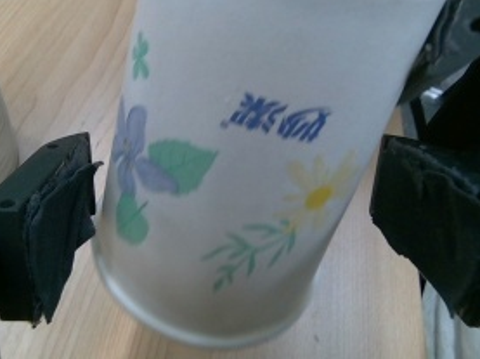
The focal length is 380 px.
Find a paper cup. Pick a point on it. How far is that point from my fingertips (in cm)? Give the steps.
Where the fingertips would meet: pixel (227, 175), depth ≈ 11.4 cm
Paper cup: pixel (281, 28), depth ≈ 5.5 cm
Ahead = object depth - fingertip depth = 5.5 - 11.4 = -5.9 cm
Right of the fingertips ≈ 0.3 cm
Down from the fingertips ≈ -2.5 cm
Distance = sqrt(ahead^2 + right^2 + down^2) = sqrt((-5.9)^2 + 0.3^2 + (-2.5)^2) = 6.4 cm
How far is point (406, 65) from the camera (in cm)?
6.2
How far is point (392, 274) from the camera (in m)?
0.223
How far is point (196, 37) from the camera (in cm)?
6.1
